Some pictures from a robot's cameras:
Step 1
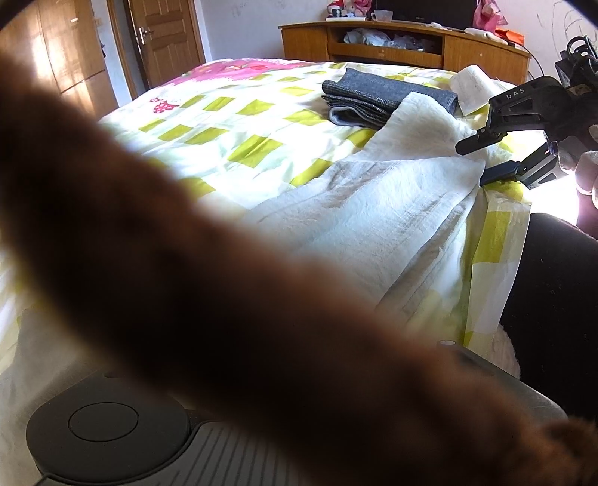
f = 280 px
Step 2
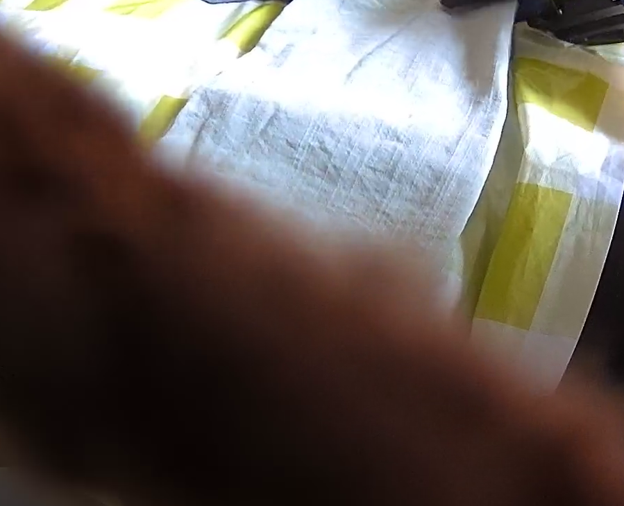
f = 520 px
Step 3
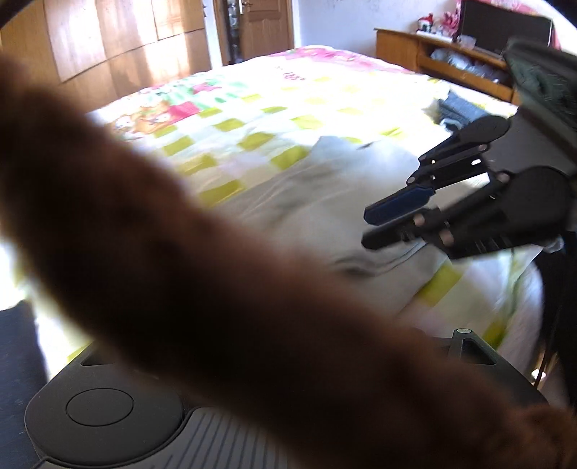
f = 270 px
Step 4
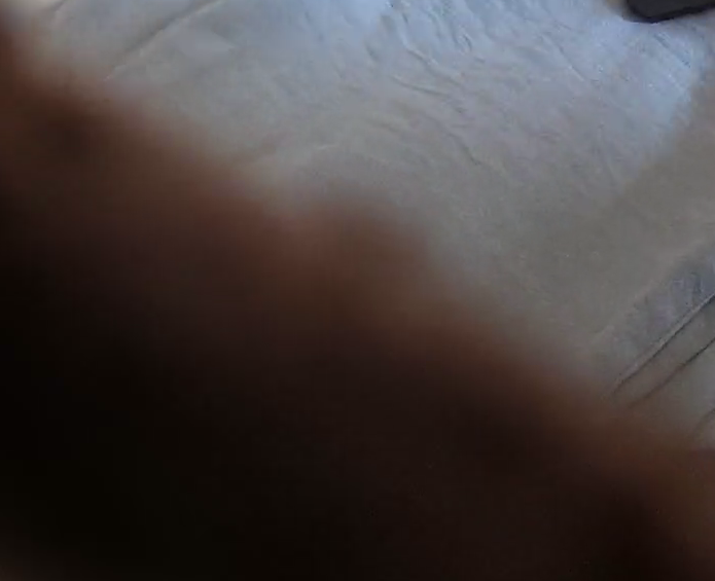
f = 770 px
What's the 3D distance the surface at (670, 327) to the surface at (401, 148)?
About 79 mm.

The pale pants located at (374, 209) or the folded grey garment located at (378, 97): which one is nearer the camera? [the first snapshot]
I'd say the pale pants.

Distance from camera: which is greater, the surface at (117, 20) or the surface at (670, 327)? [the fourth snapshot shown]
The surface at (117, 20) is further away.

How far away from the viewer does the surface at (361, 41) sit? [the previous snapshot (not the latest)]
Roughly 1943 mm.

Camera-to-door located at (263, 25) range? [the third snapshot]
About 2131 mm from the camera.

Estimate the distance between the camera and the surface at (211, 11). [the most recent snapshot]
It's roughly 202 mm from the lens.

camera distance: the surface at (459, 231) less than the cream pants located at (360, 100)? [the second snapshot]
Yes

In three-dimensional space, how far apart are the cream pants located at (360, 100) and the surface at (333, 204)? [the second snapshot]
About 61 mm, straight-line.

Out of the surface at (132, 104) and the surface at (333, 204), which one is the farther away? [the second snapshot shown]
My answer is the surface at (132, 104).

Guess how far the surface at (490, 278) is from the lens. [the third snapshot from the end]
I'd say 185 mm.

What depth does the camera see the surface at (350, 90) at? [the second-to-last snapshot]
Somewhere near 589 mm.

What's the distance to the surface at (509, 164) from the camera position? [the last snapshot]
Depth: 184 mm.

